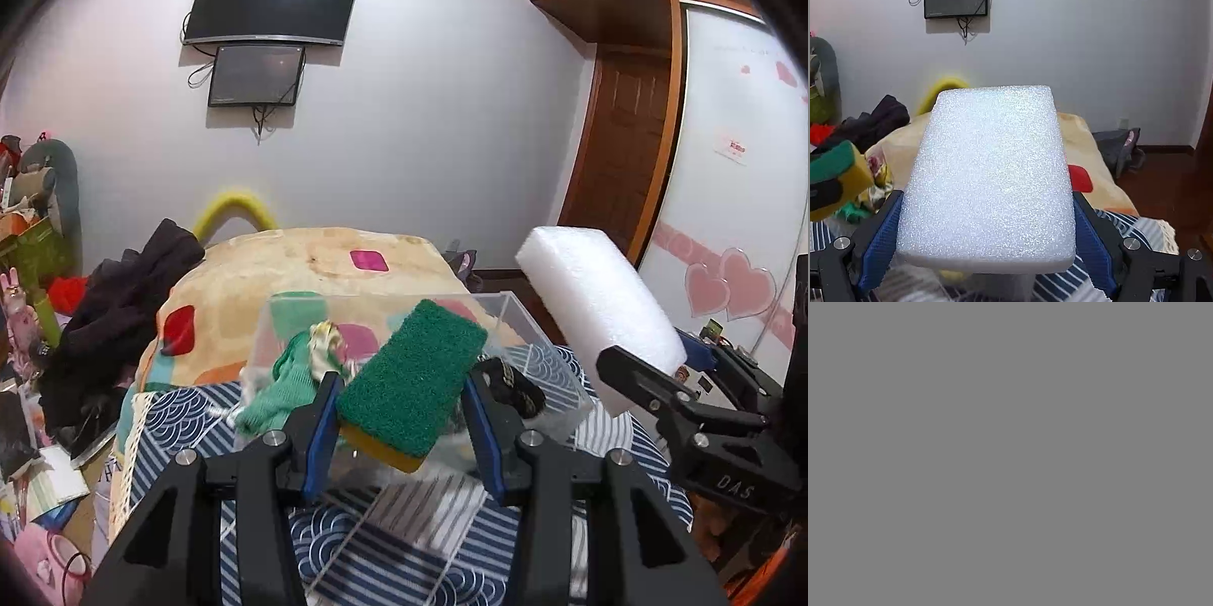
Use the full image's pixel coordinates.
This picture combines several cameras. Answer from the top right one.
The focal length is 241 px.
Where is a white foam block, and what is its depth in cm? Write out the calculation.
Pixel: (990, 180)
Edges: (908, 180), (1070, 180)
Apparent size = 1070 − 908 = 162 px
True size ≈ 7.7 cm
Depth = focal length × true size / apparent size = 241 × 7.7 / 162 = 11.5 cm
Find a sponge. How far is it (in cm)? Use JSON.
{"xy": [844, 163], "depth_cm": 15.1}
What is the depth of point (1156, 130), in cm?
162.9
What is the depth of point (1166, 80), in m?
1.44
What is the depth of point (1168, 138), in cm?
165.2
